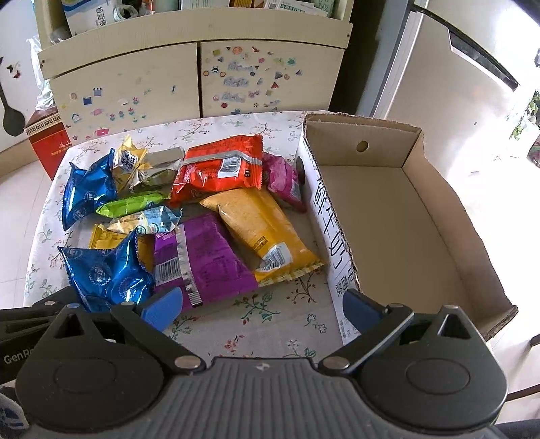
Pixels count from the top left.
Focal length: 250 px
What's the range from the camera to the spot at (x=322, y=266)?

25.4 cm

what is distance of the spot at (x=329, y=29) to the camera

32.1 cm

depth of the spot at (x=317, y=24)

31.1 cm

Find the distance between the spot at (x=393, y=178) and the camera.

33.6 cm

please estimate depth for the spot at (x=332, y=303)

23.3 cm

does the spot at (x=332, y=313) exceed 31 cm in distance from the camera
Return a boolean.

false

How far does the spot at (x=393, y=178) sit from the spot at (x=332, y=313)?

23.1 cm

